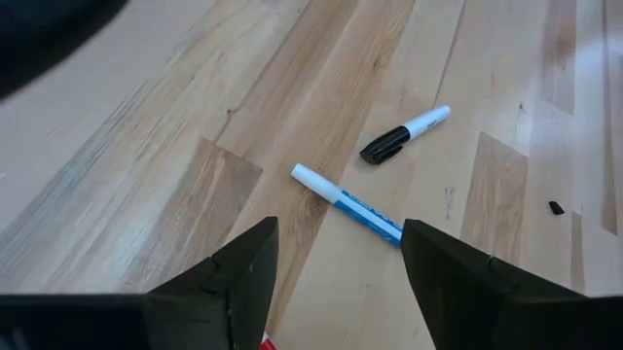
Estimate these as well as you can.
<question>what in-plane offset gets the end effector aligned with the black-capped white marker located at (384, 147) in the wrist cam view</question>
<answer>Right: 34 millimeters and up: 5 millimeters</answer>
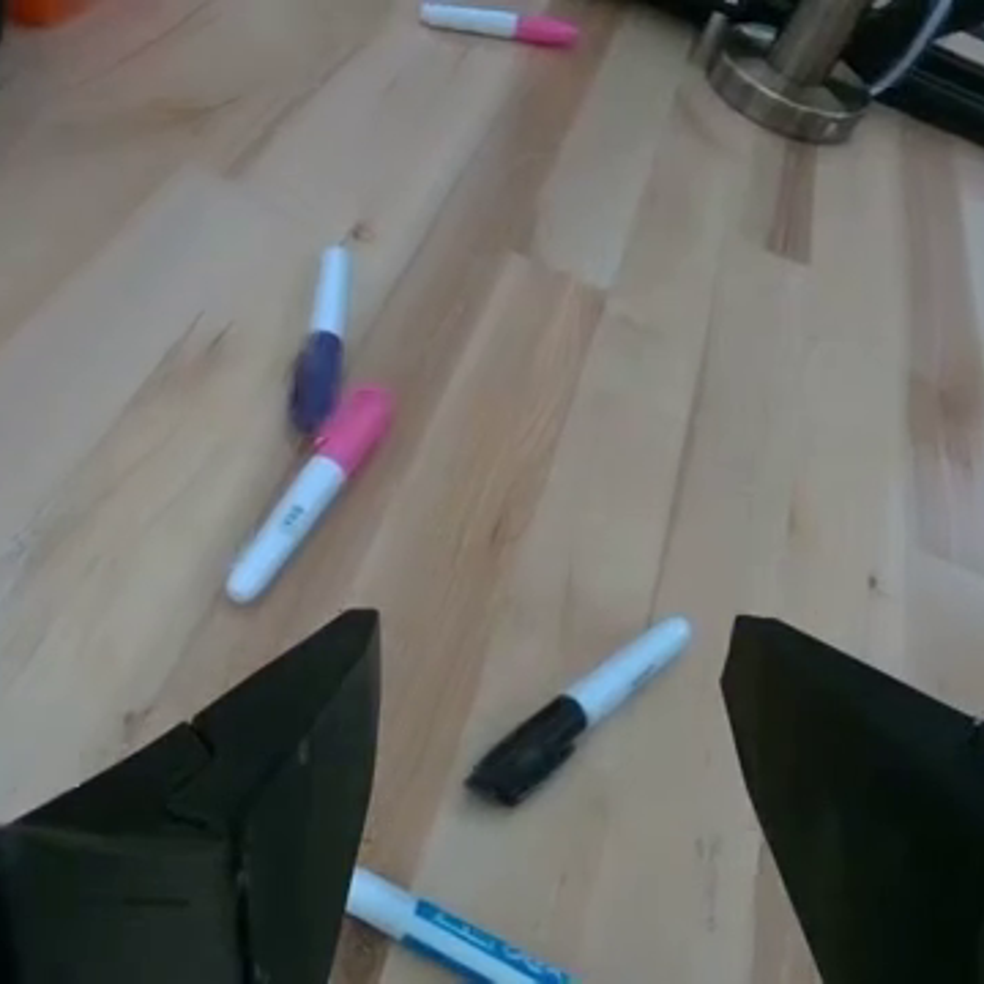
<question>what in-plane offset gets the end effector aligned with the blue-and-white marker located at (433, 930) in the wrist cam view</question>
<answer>Left: 21 millimeters and down: 104 millimeters</answer>
